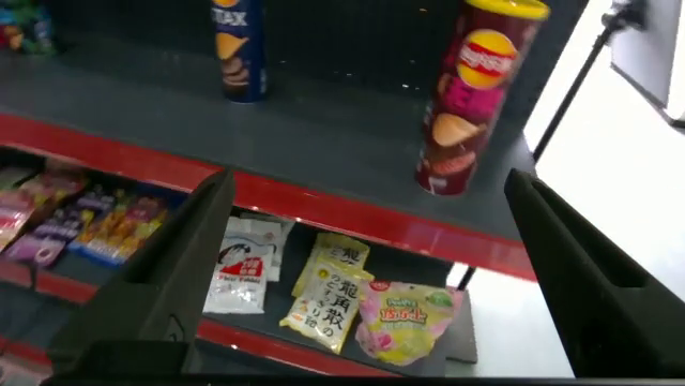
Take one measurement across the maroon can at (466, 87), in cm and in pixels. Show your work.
True size ~ 6.2 cm
Edge pixels: (440, 75), (501, 104)
Apparent size = sqrt((501 - 440)**2 + (104 - 75)**2) = 68 px
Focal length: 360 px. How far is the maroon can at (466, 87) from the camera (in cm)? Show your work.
Depth = focal length * true size / apparent size = 360 * 6.2 / 68 = 32.8 cm
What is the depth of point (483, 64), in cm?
30.8
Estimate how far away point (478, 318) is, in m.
1.363
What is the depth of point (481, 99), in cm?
32.5
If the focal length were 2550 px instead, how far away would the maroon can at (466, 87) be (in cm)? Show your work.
Depth = focal length * true size / apparent size = 2550 * 6.2 / 68 = 232.5 cm
